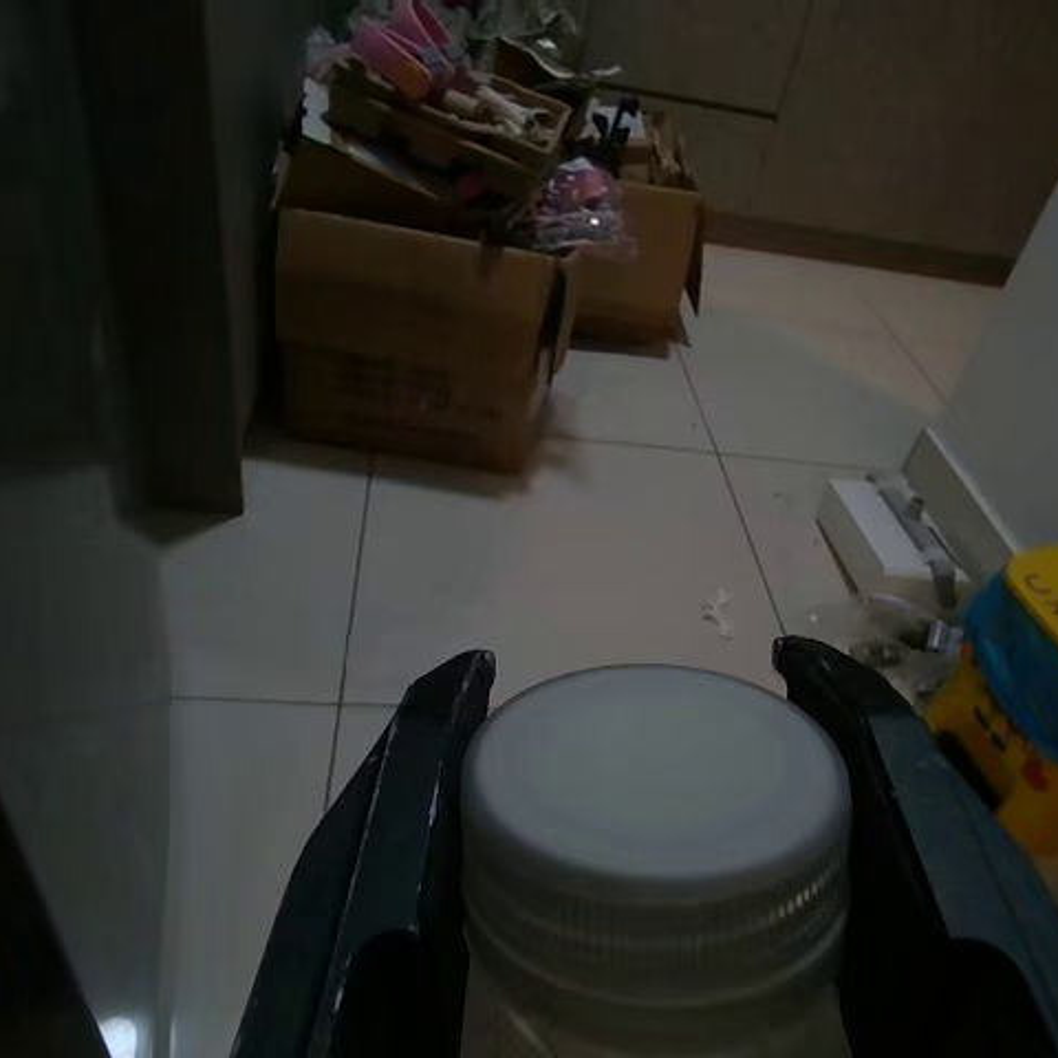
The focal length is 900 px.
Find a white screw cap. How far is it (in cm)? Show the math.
Pixel: (651, 805)
Edges: (466, 836), (847, 836)
Apparent size = 847 - 466 = 381 px
Physical size ≈ 3.1 cm
Distance from the camera = focal length * physical size / apparent size = 900 * 3.1 / 381 = 7.3 cm
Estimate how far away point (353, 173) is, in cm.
115.3
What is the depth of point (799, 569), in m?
1.338
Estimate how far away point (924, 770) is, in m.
0.076
